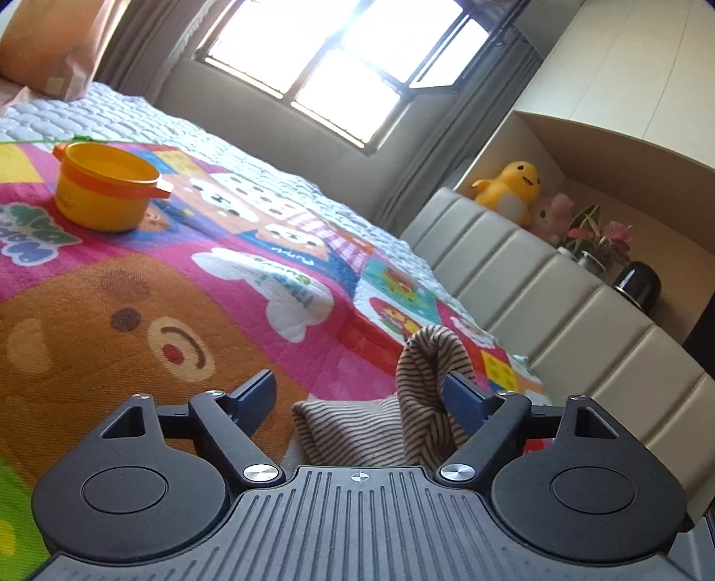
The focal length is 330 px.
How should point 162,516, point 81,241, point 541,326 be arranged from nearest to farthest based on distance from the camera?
point 162,516, point 81,241, point 541,326

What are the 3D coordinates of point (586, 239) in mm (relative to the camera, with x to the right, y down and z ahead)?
(807, -224, 1037)

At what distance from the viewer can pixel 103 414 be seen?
136mm

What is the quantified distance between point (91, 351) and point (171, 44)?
2161 mm

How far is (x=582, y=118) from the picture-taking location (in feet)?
3.52

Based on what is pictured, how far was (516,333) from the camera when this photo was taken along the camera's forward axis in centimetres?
91.3

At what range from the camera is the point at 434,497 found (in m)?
0.06

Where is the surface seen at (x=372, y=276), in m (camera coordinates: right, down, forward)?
(0.013, -0.052, 0.718)

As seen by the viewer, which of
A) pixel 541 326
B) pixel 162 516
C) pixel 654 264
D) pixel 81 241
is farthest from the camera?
pixel 654 264

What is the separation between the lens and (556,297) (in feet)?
2.82

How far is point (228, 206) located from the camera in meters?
0.54

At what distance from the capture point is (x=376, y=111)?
7.247 feet

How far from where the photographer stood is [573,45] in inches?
47.40

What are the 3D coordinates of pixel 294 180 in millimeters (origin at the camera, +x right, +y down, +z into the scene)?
(-267, -447, 1186)

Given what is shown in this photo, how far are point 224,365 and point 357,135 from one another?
233.0 centimetres

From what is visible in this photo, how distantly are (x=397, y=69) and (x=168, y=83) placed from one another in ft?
5.38

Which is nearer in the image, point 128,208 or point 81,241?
point 81,241

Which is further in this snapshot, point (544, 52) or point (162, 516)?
point (544, 52)

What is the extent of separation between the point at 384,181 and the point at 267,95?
1.02 meters

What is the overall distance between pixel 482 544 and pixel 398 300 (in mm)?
637

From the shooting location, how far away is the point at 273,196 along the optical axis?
77.0 cm

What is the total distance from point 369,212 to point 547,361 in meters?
1.83

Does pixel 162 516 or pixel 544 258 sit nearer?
pixel 162 516
